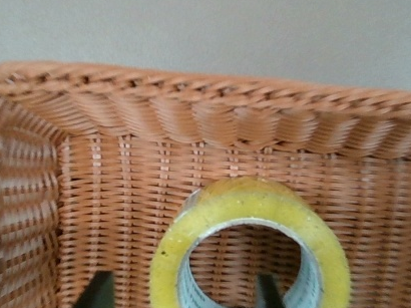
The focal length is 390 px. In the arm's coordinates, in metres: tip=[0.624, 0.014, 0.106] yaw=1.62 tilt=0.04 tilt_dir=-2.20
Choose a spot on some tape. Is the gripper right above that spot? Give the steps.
Tape: pixel (235, 206)
Going straight down, the gripper lands at: (194, 256)
Error right in the picture: about 0.024 m
Error up in the picture: about 0.033 m
Picture right, in the arm's axes = (cos(yaw), sin(yaw)) = (cos(1.62), sin(1.62)) = (-0.049, 0.999)
Picture up, in the arm's axes = (-sin(yaw), cos(yaw)) = (-0.999, -0.049)
Move = error right * picture right + error up * picture up = 0.024 * (-0.049, 0.999) + 0.033 * (-0.999, -0.049) = (-0.034, 0.022) m
New position = tip + move = (0.624, 0.014) + (-0.034, 0.022) = (0.590, 0.036) m
Distance to move = sqrt((-0.034)^2 + 0.022^2) = 0.040 m
Lined up (within 0.02 m)? 0.040 >= 0.02, so no
